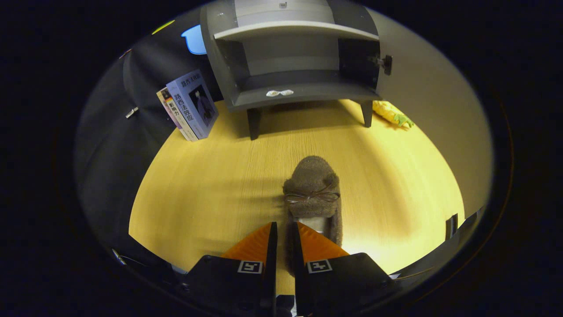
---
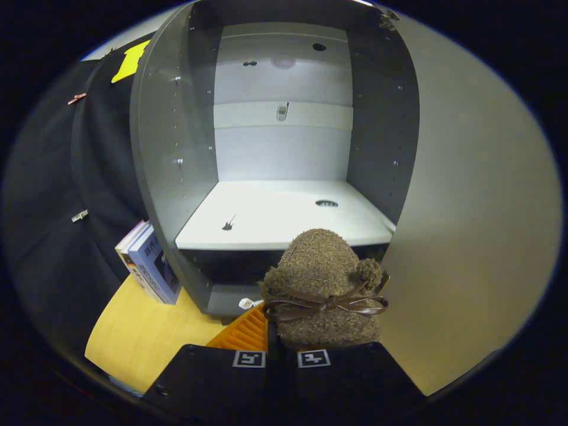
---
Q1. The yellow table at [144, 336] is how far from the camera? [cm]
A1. 30.7 centimeters or so.

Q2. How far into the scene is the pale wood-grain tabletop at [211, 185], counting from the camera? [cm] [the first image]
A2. That's 29.8 centimeters.

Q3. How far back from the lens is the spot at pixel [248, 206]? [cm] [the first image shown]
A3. Around 25.8 centimeters.

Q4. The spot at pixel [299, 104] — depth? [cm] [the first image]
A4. Approximately 45.8 centimeters.

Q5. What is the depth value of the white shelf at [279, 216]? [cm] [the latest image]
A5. It's about 31.6 centimeters away.

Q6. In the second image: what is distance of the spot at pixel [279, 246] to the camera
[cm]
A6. Its depth is about 25.7 centimeters.

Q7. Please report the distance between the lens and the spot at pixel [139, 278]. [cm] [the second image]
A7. It's about 37.1 centimeters away.

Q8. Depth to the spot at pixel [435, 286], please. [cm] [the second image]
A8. Maybe 16.6 centimeters.

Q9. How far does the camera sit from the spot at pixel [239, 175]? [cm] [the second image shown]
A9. Depth: 48.0 centimeters.

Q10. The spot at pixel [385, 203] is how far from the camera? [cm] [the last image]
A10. Roughly 31.7 centimeters.

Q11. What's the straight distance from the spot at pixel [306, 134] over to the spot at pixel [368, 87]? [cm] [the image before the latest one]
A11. My estimate is 23.1 centimeters.

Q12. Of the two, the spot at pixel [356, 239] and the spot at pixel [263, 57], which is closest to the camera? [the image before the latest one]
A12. That's the spot at pixel [356, 239].

